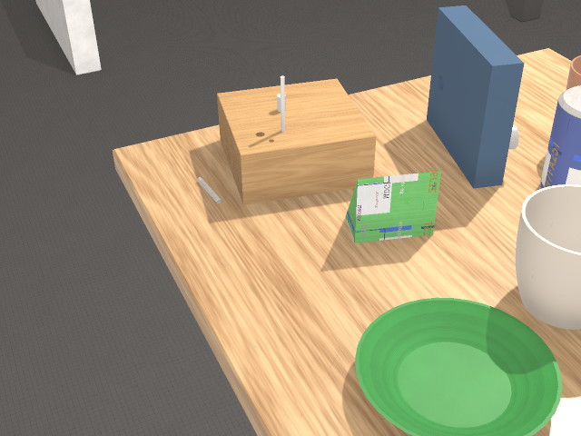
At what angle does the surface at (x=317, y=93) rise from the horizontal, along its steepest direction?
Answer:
approximately 0 deg
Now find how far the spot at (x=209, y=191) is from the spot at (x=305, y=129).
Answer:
approximately 122mm
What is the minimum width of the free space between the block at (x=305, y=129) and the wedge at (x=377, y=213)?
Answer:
approximately 48mm
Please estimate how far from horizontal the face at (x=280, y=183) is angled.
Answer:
approximately 90 deg
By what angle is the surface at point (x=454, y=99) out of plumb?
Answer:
approximately 0 deg
